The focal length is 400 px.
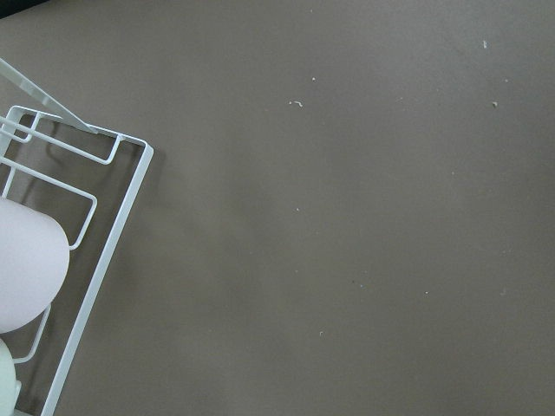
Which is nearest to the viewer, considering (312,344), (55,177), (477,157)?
(312,344)

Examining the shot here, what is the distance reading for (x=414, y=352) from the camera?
11.46 inches

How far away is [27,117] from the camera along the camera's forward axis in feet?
1.165

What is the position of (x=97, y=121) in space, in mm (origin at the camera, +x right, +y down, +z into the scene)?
(-157, -77, 351)

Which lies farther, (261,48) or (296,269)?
(261,48)

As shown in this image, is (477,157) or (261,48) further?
(261,48)

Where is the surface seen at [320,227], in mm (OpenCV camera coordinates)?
(33, 13, 316)

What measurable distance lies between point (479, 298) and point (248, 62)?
26.7 centimetres

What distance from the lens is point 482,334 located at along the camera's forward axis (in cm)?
29.1

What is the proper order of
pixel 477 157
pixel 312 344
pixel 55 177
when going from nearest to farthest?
pixel 312 344 → pixel 477 157 → pixel 55 177

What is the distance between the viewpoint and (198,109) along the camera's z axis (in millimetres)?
346

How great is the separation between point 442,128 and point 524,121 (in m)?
0.065

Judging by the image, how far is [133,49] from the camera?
36.4 centimetres

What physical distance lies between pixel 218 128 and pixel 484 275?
23.8 centimetres

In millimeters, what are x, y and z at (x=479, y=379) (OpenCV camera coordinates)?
(143, 119, 284)

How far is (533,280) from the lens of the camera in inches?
11.66

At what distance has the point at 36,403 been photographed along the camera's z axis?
301 mm

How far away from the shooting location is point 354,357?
11.55 inches

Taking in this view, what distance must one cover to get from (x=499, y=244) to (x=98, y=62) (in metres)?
0.371

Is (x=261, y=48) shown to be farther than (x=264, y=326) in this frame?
Yes

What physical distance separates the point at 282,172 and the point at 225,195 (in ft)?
0.164

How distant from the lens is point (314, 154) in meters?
0.330

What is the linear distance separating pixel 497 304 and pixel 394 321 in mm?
76
